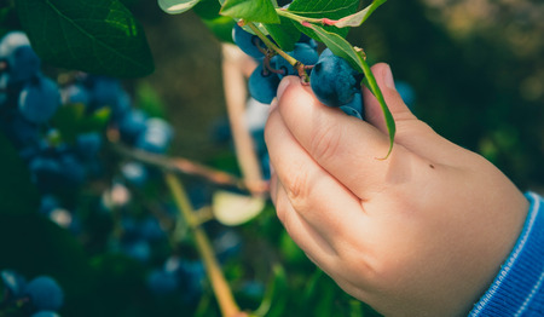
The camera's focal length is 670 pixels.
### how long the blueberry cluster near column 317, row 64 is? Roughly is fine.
4 cm

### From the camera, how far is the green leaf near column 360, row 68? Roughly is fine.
16 cm

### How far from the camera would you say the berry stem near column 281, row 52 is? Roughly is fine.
17 cm

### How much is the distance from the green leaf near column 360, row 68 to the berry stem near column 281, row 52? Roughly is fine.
2 cm

